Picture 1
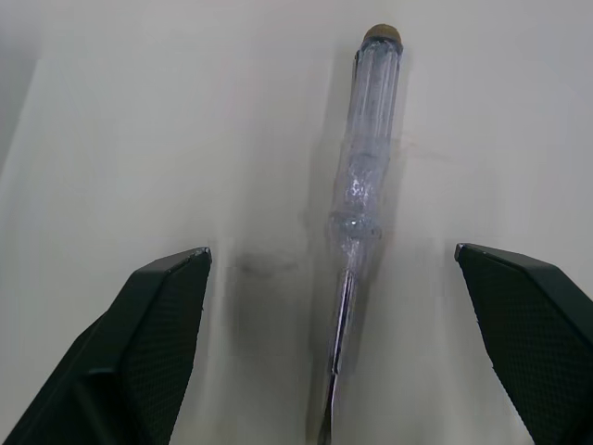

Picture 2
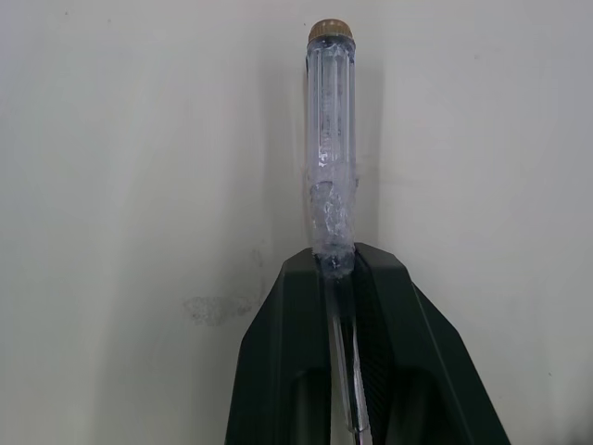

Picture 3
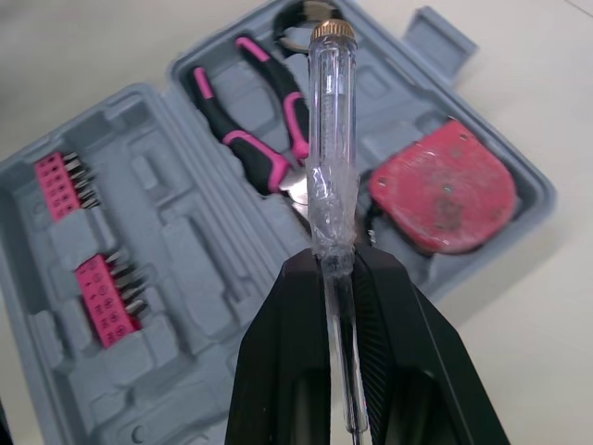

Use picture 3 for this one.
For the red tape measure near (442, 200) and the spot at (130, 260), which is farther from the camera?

spot at (130, 260)

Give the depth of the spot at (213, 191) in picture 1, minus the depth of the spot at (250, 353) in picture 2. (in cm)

5.0

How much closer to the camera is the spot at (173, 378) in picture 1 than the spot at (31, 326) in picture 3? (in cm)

10.7

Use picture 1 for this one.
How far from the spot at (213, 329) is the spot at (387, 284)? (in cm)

5.1

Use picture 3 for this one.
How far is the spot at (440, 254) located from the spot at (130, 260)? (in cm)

15.5

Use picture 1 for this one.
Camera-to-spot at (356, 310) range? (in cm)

10.3

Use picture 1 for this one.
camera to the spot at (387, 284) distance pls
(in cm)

10.4

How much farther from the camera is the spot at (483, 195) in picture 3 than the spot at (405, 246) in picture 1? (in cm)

5.5

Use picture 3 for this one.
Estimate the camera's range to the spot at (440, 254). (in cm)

16.1

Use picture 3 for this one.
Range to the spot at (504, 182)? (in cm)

16.2

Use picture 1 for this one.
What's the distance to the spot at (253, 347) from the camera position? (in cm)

10.2

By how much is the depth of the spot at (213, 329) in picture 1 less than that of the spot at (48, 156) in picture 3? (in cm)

11.2

